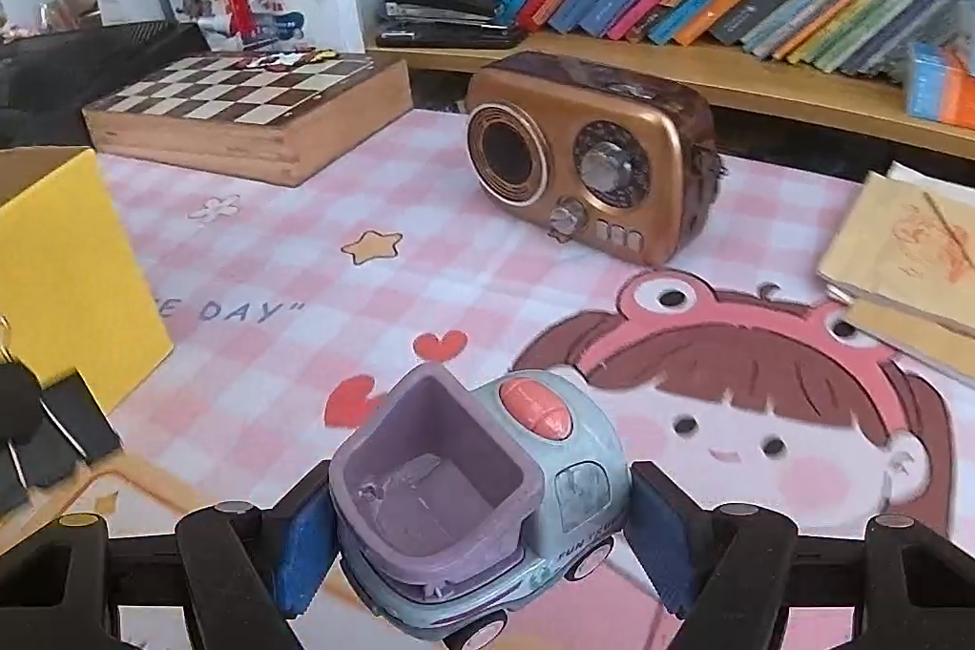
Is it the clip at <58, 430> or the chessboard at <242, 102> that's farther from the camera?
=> Probably the chessboard.
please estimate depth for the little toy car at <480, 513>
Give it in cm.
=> Around 11.1 cm.
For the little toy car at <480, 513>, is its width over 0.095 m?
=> no
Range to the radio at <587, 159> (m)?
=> Its depth is about 0.329 m.
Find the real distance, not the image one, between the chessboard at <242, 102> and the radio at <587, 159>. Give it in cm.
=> Just about 29.3 cm.
